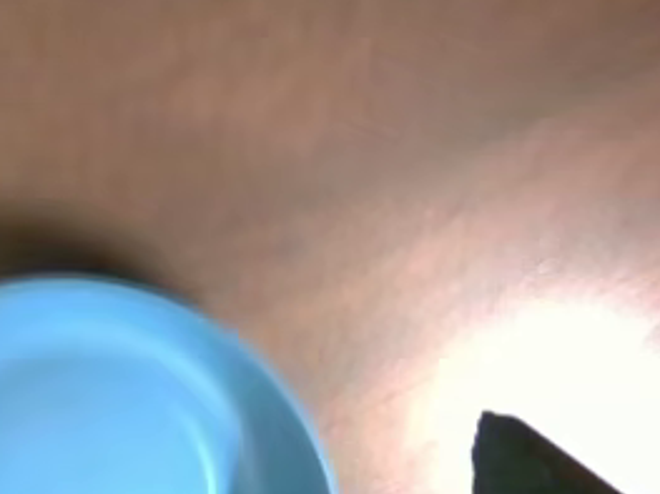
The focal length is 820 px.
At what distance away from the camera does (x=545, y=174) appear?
1.198 ft

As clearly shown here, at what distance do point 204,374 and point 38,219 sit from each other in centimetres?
9.3

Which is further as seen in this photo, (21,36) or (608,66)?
(608,66)

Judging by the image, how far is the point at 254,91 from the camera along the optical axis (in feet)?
1.09

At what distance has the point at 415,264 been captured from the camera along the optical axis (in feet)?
1.17

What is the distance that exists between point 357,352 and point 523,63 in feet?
0.45

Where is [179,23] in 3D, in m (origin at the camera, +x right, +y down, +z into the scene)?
(-0.061, -0.091, 0.322)

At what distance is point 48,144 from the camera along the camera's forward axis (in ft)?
1.04

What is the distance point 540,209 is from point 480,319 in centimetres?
5.3

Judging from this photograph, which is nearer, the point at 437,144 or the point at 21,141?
the point at 21,141

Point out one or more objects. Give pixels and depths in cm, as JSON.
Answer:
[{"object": "blue plate", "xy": [84, 455], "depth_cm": 33.5}]

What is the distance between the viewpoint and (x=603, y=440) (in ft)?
1.27

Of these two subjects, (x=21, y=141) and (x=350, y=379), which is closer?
(x=21, y=141)

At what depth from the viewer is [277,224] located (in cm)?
34.2

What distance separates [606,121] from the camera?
368 millimetres

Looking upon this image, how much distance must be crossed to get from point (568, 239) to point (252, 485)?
16.7 centimetres

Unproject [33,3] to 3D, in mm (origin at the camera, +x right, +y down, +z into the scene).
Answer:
(-119, -98, 307)

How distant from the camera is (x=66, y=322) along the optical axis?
0.32 metres
